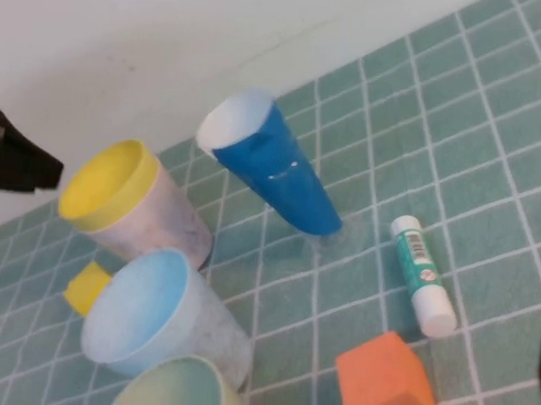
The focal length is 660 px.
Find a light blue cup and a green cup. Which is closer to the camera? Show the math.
Light blue cup: at (158, 312), depth: about 38.9 cm
Green cup: at (190, 380), depth: about 32.5 cm
Compare the depths: 32.5 < 38.9
Closer: green cup
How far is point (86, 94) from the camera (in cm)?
57.1
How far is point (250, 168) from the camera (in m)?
0.358
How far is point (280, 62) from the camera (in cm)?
55.4
